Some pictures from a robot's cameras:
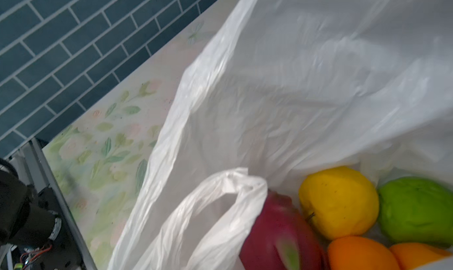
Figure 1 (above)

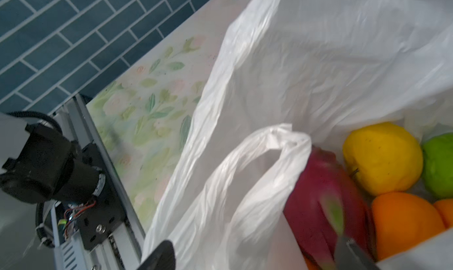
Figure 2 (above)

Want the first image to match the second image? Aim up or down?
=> down
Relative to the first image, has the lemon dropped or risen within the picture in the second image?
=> risen
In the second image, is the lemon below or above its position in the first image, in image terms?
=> above
